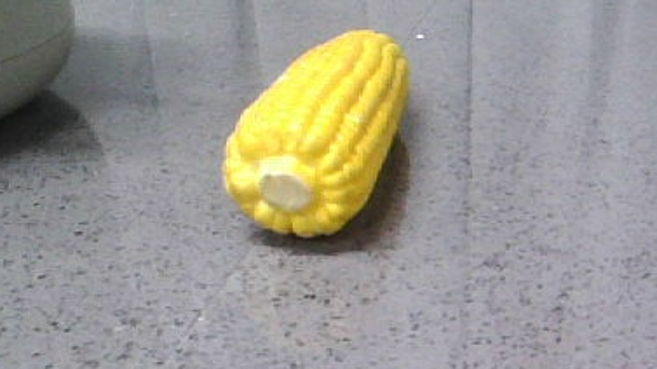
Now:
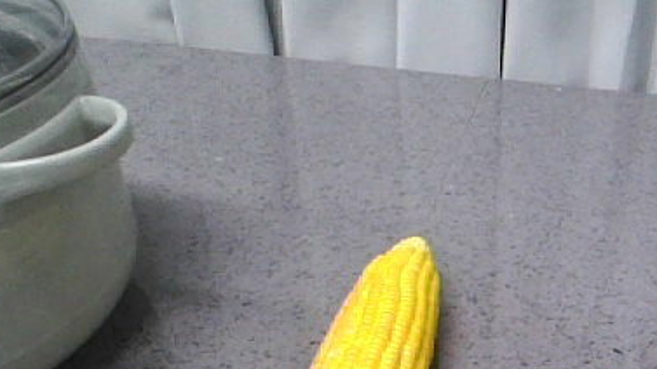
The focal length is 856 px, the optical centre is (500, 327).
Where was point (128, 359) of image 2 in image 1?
[60, 137]
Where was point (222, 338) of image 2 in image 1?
[166, 126]
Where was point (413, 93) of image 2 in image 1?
out of view
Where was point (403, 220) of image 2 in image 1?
hidden
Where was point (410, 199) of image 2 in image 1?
hidden
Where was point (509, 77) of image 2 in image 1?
out of view
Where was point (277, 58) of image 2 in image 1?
out of view
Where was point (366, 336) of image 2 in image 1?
[325, 68]
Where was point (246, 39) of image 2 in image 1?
out of view
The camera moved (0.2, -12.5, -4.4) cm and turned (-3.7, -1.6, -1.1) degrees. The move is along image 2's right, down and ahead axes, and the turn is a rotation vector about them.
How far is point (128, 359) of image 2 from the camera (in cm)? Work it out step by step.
Same point in image 1: (60, 137)
Lens distortion: small
With the camera's turn undone = (60, 137) rotated by (3.7, 1.6, 1.1) degrees = (87, 73)
Parallax in y = 73 − 359 = -286 px
Pixels from centre = 73 − 327 = -254 px
Depth = (focal length × move down − pixels from centre × move ahead) ÷ parallax = (856 × (-12.5) − (-254) × (-4.4)) ÷ (-286) = (-10700 − 1117.6) ÷ (-286) = -11817.6 ÷ (-286) = 41.3 cm
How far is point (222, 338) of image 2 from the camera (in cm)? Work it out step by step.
Same point in image 1: (166, 126)
Lens distortion: small
With the camera's turn undone = (166, 126) rotated by (3.7, 1.6, 1.1) degrees = (192, 63)
Parallax in y = 63 − 338 = -275 px
Pixels from centre = 63 − 327 = -264 px
Depth = (focal length × move down − pixels from centre × move ahead) ÷ parallax = (856 × (-12.5) − (-264) × (-4.4)) ÷ (-275) = (-10700 − 1161.6) ÷ (-275) = -11861.6 ÷ (-275) = 43.1 cm
